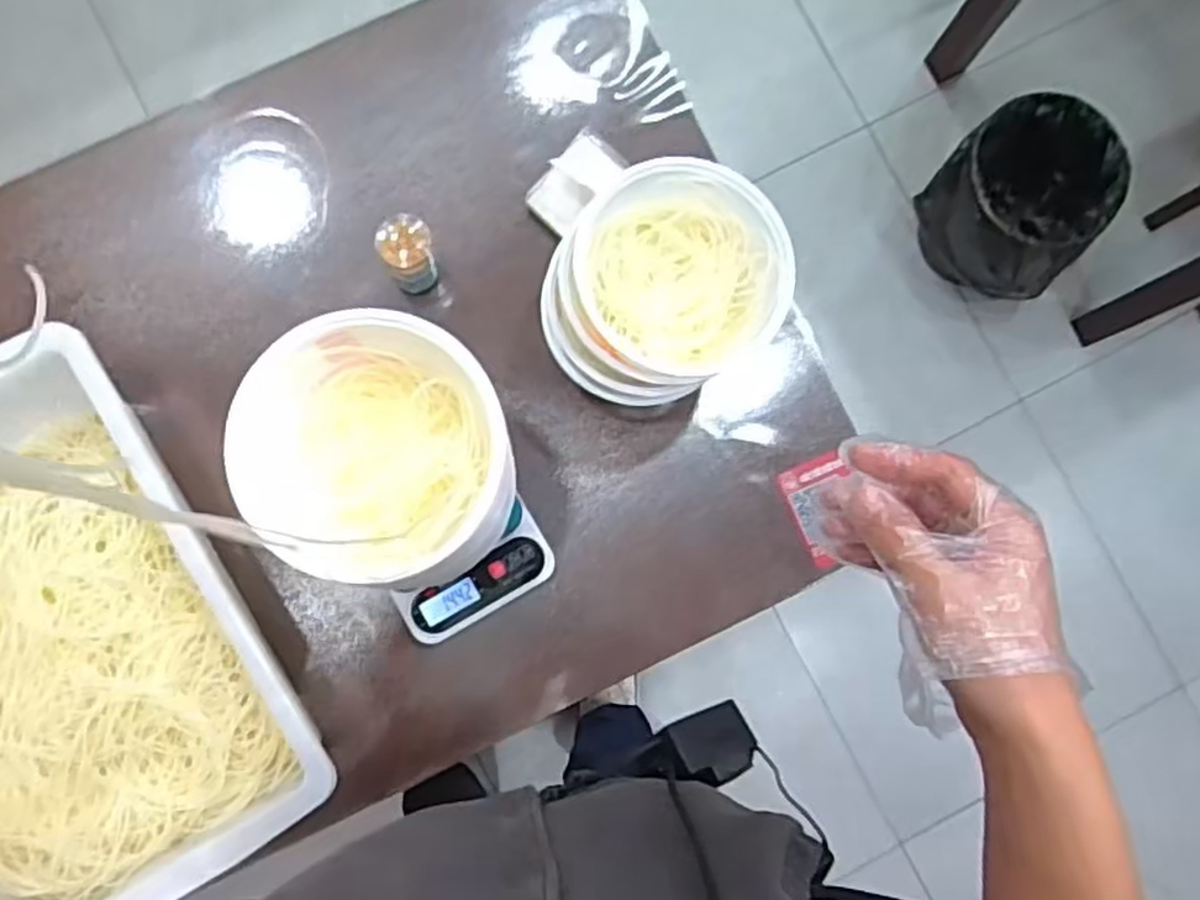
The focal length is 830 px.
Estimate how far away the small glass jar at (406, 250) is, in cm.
75.9
